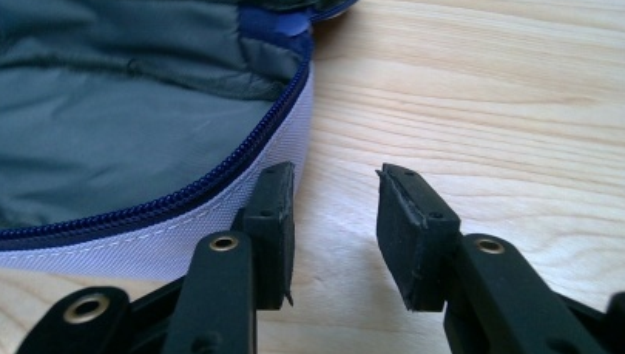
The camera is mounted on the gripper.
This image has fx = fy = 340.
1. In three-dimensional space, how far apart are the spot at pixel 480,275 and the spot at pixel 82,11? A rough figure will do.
20 centimeters
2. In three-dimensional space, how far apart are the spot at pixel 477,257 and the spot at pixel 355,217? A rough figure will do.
6 centimeters
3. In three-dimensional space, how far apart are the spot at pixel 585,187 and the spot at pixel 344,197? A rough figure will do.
9 centimeters
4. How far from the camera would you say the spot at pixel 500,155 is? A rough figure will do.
14 centimeters
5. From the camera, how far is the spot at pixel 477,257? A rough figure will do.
7 centimeters
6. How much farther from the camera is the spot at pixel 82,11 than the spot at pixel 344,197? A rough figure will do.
3 centimeters
